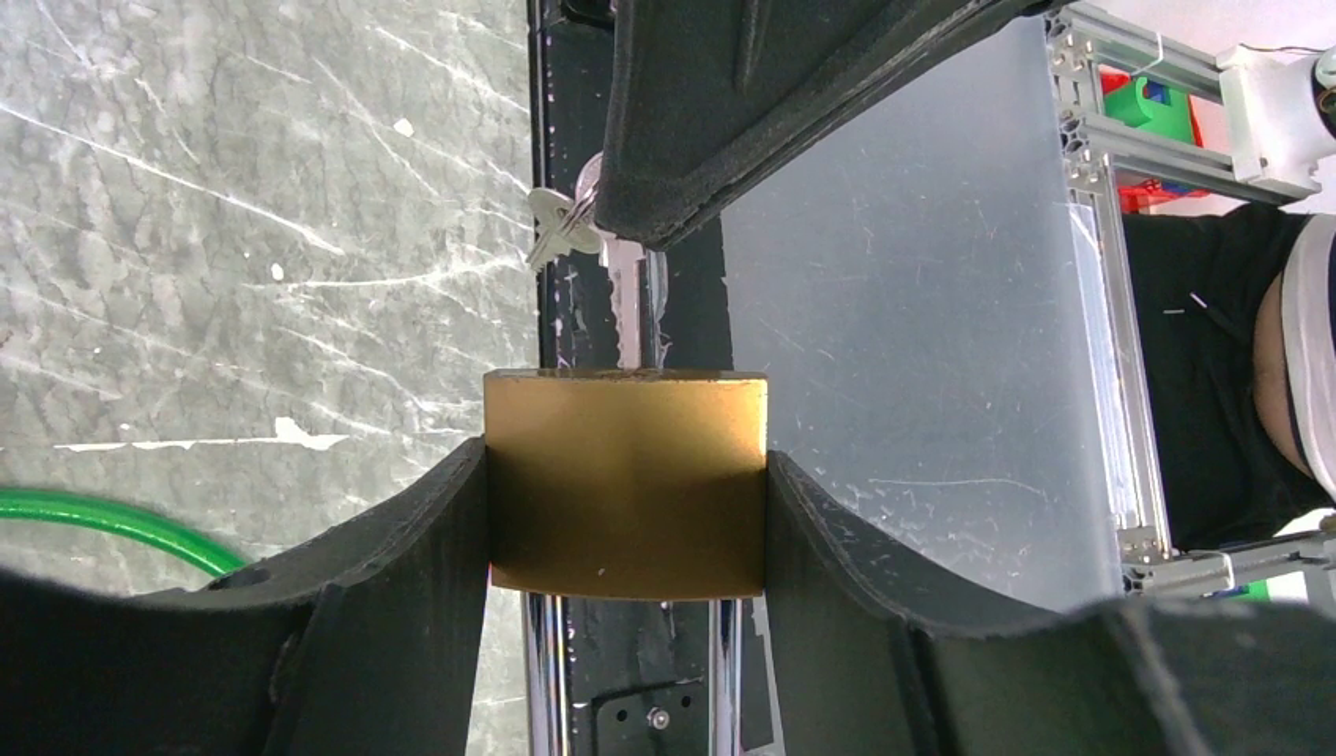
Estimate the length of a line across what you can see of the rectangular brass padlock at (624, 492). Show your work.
Actual size: about 4.4 cm
Edge pixels: (624, 372), (624, 597)
Size in pixels = 597 - 372 = 225 px
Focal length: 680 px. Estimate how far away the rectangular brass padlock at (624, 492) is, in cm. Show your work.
Depth = focal length * actual size / size in pixels = 680 * 4.4 / 225 = 13.3 cm
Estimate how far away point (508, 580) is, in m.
0.138
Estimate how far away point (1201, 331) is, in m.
0.800
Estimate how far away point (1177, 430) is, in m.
0.772
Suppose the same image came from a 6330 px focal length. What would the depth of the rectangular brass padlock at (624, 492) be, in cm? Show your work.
Depth = focal length * actual size / size in pixels = 6330 * 4.4 / 225 = 123.8 cm
